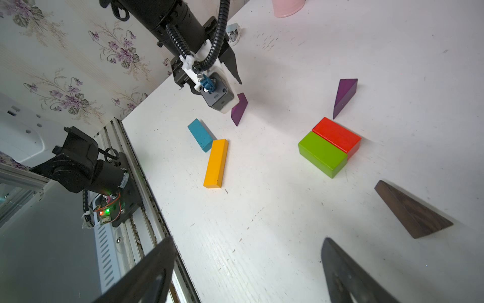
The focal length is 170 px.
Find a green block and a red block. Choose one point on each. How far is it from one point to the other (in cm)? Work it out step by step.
Green block: pixel (318, 150), depth ≈ 24.3 cm
Red block: pixel (330, 130), depth ≈ 25.0 cm
Offset in the image plane ≈ 3.4 cm
Depth offset = 25.0 - 24.3 = 0.7 cm
Total distance = √(offset in the image plane² + depth offset²) = √(3.4² + 0.7²) = 3.5 cm
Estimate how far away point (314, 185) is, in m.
0.25
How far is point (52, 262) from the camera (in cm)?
36.8
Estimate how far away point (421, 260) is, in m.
0.18
